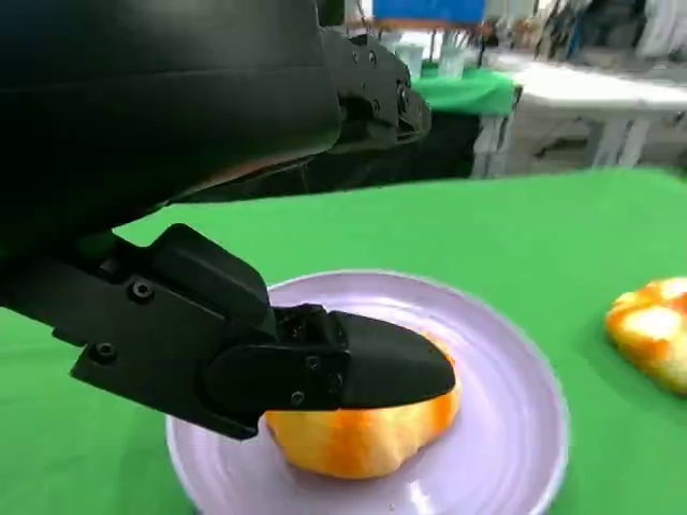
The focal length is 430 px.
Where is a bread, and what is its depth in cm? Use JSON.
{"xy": [345, 444], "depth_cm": 17.6}
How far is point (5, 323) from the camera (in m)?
0.291
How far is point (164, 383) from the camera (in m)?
0.087
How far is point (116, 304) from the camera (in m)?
0.079
